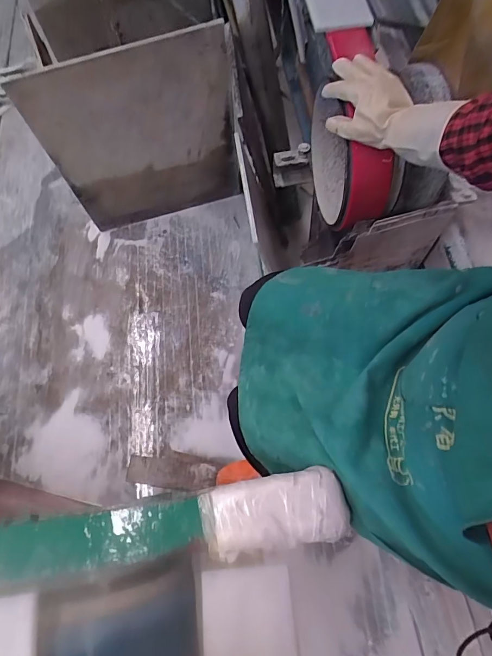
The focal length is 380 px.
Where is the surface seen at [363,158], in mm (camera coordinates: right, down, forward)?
(194, -281, 633)

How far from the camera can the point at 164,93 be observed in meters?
1.045

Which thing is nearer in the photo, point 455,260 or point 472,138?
point 472,138

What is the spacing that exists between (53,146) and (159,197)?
0.377m

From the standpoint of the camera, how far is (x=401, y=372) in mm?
482

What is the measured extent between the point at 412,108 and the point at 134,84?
77.4cm

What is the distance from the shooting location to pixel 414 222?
2.423ft

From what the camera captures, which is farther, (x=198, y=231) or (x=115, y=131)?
(x=198, y=231)

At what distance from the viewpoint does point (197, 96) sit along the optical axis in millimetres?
1076

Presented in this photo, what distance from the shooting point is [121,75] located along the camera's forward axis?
964 millimetres

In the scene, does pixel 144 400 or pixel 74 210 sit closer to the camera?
pixel 144 400

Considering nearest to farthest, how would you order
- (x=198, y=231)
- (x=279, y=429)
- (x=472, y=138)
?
1. (x=472, y=138)
2. (x=279, y=429)
3. (x=198, y=231)

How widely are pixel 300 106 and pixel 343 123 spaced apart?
1.714 feet

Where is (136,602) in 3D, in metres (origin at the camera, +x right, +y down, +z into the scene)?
(-0.124, 0.311, 0.434)

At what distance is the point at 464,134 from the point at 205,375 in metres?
0.976

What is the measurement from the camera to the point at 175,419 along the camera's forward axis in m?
1.197

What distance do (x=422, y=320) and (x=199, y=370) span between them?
2.897ft

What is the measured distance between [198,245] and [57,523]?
1.091 metres

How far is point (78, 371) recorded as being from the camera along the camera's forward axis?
126.7 cm

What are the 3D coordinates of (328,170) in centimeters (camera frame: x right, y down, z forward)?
(19.2, -36.6, 89.2)

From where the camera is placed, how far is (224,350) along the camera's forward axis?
1.286 metres

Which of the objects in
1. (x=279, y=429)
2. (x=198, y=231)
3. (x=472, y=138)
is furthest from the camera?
(x=198, y=231)

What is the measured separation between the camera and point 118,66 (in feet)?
3.076
